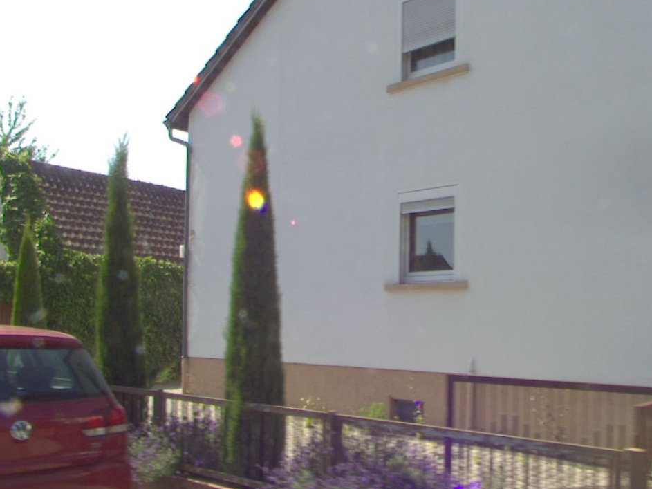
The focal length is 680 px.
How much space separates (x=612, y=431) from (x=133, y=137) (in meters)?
5.79

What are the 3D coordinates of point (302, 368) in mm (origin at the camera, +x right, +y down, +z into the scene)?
(-366, 1869, 10461)

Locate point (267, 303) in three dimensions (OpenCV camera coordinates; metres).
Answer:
(-0.46, 0.45, 5.31)

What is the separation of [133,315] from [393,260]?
3.95 metres

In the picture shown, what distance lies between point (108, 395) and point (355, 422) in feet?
17.5

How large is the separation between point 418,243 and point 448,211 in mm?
582

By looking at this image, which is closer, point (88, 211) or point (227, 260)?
point (227, 260)

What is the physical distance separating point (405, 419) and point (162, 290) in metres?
9.98

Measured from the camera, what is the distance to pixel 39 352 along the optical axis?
5501 mm

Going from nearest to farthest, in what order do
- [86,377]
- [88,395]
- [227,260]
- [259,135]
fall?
[88,395] < [86,377] < [259,135] < [227,260]

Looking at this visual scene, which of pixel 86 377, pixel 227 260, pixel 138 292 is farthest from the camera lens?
pixel 227 260

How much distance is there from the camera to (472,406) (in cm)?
819

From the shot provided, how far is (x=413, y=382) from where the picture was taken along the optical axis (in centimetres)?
899

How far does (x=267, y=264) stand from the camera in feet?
17.6

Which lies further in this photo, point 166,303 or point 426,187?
point 166,303

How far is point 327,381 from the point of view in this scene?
1005 cm

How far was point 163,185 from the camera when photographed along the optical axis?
70.4ft

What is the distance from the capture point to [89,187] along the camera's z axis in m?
19.1

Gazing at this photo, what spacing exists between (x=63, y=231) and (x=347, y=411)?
10057 millimetres

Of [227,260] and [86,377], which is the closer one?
[86,377]

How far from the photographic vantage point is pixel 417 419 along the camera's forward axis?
29.4ft

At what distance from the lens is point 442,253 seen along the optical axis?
11.6m

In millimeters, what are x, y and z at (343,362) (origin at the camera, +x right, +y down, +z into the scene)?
(261, 1663, 9891)
